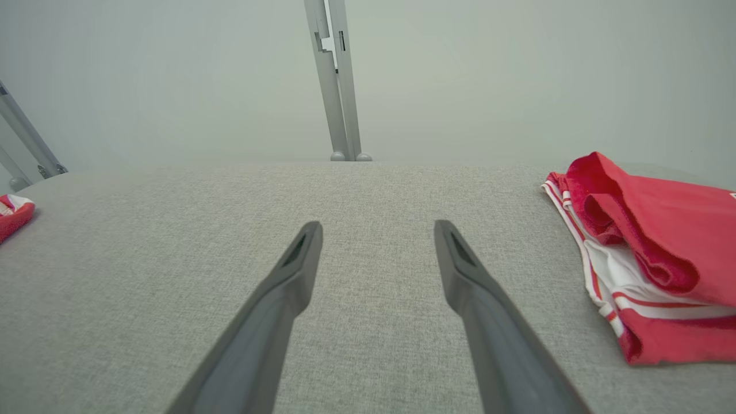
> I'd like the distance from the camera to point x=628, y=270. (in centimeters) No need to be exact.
~18 centimeters
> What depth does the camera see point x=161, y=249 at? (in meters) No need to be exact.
~0.26 meters
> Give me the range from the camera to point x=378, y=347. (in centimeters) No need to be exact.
~17 centimeters
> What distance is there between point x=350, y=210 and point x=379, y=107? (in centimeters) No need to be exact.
~42 centimeters
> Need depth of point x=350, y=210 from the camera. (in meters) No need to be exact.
~0.29 meters
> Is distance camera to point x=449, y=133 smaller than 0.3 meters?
no
